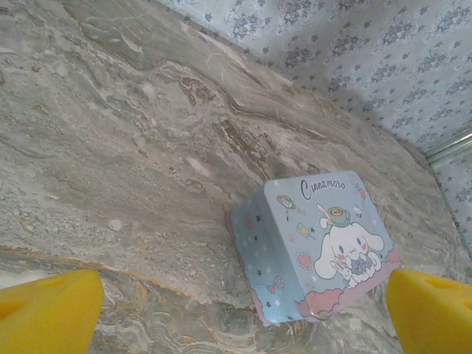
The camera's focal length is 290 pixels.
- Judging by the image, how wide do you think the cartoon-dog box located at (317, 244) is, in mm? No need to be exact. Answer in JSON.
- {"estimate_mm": 129}
